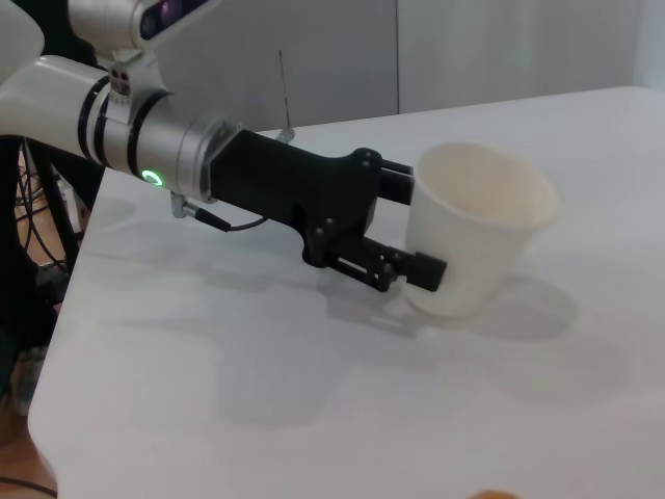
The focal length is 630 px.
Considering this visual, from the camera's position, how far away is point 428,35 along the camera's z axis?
5.139 ft

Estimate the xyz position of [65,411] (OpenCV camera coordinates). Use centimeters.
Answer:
(-13.9, 8.1, 32.3)

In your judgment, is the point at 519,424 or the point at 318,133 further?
the point at 318,133

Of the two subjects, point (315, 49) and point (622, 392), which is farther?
point (315, 49)

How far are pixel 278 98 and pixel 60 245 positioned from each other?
2.378ft

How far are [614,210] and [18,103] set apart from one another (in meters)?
0.408

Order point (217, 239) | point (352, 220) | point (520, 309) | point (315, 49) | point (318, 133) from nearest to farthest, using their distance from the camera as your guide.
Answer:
point (352, 220) → point (520, 309) → point (217, 239) → point (318, 133) → point (315, 49)

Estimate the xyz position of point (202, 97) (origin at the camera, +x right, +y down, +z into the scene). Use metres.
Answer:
(-0.378, -0.425, 1.739)

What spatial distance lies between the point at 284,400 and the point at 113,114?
173mm

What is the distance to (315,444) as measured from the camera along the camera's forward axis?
29.8 centimetres

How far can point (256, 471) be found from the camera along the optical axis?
28.6 cm

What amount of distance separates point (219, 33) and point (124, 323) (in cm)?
142.5

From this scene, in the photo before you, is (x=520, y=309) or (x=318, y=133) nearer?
(x=520, y=309)

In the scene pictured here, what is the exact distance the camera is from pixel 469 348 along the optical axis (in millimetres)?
352

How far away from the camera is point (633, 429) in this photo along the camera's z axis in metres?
0.299

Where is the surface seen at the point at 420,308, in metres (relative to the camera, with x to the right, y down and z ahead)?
(0.049, 0.035, 0.385)

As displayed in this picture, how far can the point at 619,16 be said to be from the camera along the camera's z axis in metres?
0.949

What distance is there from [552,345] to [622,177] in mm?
242

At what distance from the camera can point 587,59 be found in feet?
3.421

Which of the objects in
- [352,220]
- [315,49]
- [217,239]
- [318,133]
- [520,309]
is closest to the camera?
[352,220]

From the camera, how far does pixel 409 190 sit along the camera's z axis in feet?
1.172

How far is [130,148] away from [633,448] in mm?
288

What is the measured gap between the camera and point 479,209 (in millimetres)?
375
